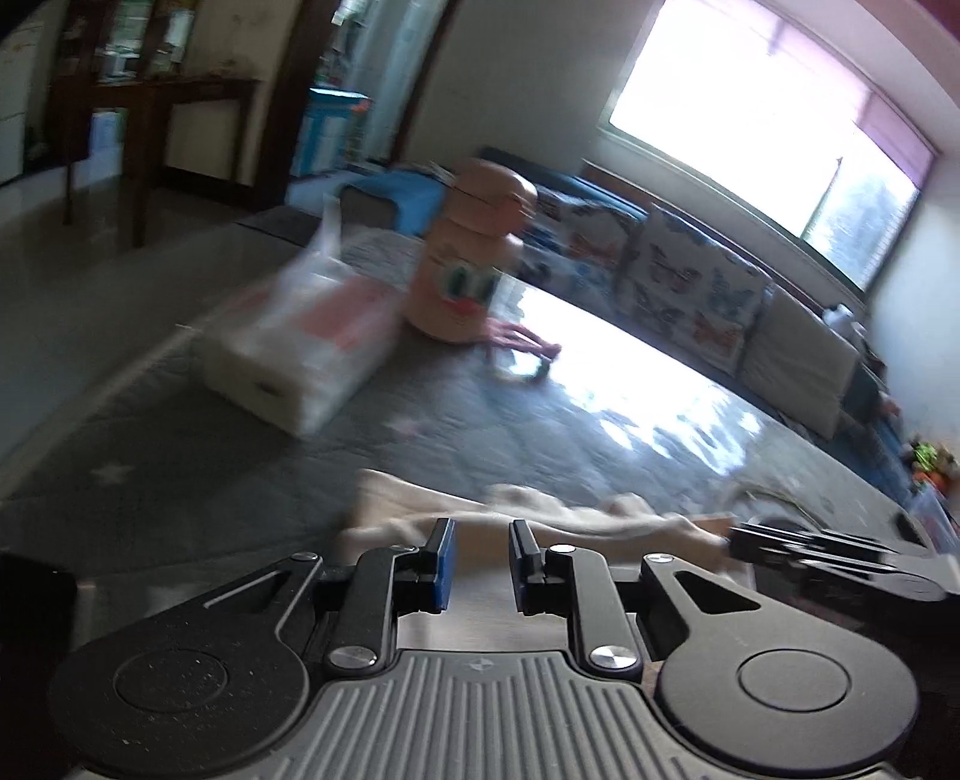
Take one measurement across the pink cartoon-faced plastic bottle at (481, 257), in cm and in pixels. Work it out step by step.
Real span ≈ 7.5 cm
Opposite edges: (427, 234), (511, 271)
Span in pixels = sqrt((511 - 427)^2 + (271 - 234)^2) = 92 px
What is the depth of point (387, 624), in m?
0.07
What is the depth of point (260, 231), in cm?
191.1
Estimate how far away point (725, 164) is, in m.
2.05
